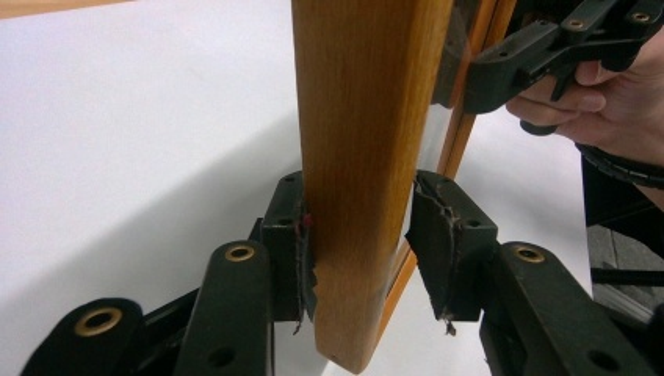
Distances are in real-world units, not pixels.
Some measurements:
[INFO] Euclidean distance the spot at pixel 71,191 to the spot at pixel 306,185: 174 millimeters
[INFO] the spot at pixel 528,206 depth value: 307 millimeters
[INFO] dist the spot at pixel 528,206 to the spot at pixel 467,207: 271 millimeters
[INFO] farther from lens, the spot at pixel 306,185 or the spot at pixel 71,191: The spot at pixel 71,191
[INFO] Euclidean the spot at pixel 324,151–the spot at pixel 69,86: 259 millimeters
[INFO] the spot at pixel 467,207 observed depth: 80 millimeters
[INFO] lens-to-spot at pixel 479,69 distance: 127 millimeters
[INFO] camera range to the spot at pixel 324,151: 73 millimeters
